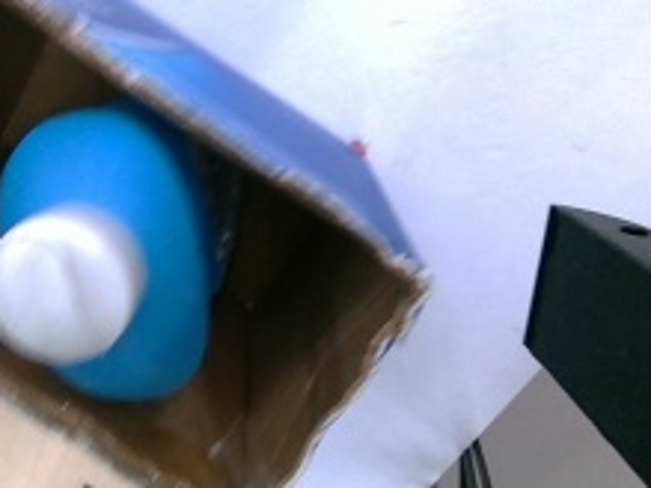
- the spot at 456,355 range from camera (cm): 35
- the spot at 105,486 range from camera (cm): 36
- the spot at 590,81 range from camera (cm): 32
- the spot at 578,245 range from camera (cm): 10
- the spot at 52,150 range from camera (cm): 17
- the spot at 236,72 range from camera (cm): 30
